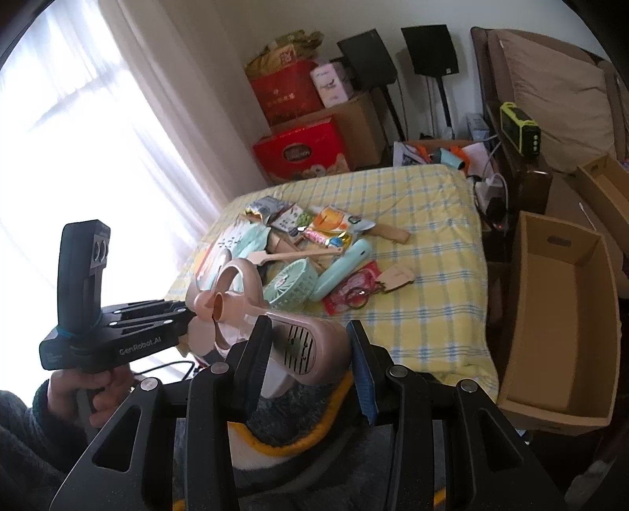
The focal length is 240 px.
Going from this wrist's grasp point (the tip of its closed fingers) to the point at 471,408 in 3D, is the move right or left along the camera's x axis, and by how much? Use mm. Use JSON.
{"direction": "right", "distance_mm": 50}

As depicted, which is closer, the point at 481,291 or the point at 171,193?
the point at 481,291

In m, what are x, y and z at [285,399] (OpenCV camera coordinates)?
(-0.025, 0.147, 0.224)

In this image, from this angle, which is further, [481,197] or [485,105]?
[485,105]

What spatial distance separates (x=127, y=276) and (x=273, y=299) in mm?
620

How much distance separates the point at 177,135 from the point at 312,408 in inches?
27.70

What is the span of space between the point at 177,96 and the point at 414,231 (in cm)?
72.3

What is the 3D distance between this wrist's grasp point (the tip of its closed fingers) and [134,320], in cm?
12.8

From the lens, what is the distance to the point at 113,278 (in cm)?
56.5

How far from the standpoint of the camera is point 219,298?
179 millimetres

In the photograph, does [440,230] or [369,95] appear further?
[369,95]

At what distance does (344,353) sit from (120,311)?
0.187 meters

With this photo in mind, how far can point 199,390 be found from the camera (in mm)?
64

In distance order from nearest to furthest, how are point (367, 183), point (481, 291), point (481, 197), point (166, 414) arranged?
1. point (166, 414)
2. point (481, 291)
3. point (367, 183)
4. point (481, 197)

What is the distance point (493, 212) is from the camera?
19.22 inches

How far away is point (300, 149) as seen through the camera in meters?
0.805

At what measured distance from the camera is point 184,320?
16.2 centimetres

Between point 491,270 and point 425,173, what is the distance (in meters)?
0.277

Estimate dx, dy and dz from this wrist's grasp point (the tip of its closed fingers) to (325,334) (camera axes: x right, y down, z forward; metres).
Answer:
(0.006, -0.004, -0.028)

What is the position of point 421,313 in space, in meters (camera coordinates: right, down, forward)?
(0.125, 0.060, 0.244)

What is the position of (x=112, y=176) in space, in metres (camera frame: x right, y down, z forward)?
(-0.570, -0.242, 0.496)

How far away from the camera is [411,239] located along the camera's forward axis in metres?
0.321

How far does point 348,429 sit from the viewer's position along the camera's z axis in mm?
195

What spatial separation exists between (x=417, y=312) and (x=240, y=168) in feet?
2.371

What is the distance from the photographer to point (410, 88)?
2.799 ft

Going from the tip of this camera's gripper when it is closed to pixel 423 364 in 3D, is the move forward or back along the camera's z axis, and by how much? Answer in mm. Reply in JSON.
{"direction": "forward", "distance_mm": 75}

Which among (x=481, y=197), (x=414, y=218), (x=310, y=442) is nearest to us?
(x=310, y=442)
